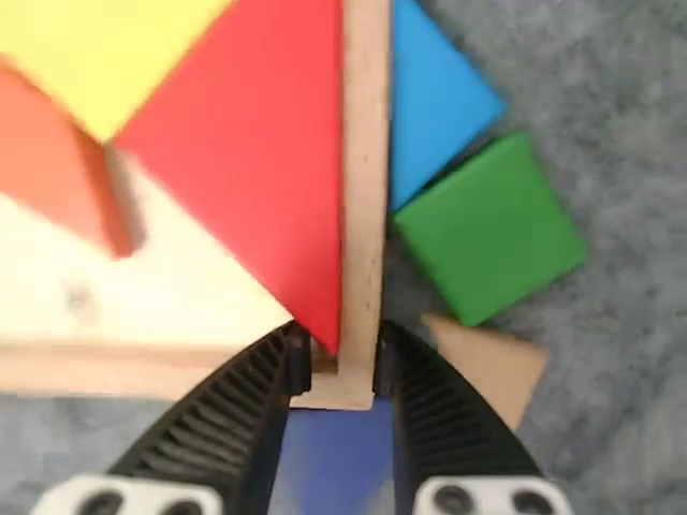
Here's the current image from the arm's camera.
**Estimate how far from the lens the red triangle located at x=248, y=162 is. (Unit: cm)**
11.5 cm.

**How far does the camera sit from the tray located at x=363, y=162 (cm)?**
11.5 cm.

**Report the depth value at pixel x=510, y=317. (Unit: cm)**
13.4 cm.

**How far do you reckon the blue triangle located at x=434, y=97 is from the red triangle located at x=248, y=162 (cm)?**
4.5 cm.

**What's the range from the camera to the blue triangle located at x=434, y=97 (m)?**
0.111 m.

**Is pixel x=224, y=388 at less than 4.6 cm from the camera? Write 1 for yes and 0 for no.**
0

